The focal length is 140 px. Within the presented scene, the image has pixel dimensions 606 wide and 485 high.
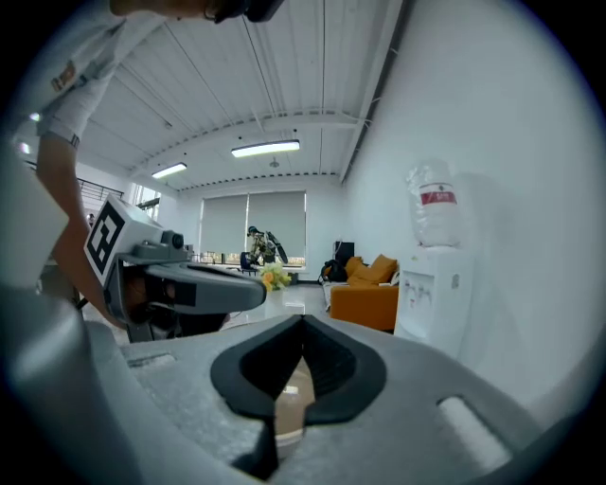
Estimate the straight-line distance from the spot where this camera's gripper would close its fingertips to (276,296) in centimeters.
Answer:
49.1

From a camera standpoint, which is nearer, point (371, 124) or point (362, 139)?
point (371, 124)

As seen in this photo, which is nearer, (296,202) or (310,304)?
(310,304)

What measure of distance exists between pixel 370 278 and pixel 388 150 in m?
1.472

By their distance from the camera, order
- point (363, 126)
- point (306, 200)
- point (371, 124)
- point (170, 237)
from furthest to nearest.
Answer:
point (306, 200), point (363, 126), point (371, 124), point (170, 237)

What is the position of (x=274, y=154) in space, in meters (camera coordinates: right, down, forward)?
(-0.682, -1.985, 2.890)

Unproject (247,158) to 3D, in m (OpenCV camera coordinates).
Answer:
(-1.333, -1.980, 2.947)

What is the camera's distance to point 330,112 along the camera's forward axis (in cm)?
175.3

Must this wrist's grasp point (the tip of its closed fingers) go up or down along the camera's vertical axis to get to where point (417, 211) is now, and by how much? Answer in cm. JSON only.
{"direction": "up", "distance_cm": 22.1}

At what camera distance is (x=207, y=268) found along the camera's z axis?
0.486 ft

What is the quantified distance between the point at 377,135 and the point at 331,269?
2.122 meters

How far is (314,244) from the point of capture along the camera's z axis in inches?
150.80

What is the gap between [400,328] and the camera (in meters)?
0.672

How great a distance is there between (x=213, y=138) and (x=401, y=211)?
3.042m

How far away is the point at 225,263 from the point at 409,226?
4562mm

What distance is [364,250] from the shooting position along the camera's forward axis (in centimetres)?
234.9

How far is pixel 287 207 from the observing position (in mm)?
4013

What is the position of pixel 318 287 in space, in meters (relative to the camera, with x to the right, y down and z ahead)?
(0.354, 1.112, 3.454)

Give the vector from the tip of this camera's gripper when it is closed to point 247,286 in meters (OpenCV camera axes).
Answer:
(-0.042, -0.015, 0.010)

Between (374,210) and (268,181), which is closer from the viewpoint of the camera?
(374,210)

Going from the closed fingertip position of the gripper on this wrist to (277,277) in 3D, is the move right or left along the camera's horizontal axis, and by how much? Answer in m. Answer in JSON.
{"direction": "left", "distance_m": 0.094}

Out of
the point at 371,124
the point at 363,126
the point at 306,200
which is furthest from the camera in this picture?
the point at 306,200

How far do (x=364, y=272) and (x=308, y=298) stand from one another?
128.8 cm

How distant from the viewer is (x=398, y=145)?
112.7cm

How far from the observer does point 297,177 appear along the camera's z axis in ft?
12.827

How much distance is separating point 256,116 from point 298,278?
3.667m

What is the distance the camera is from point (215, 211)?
4124 millimetres
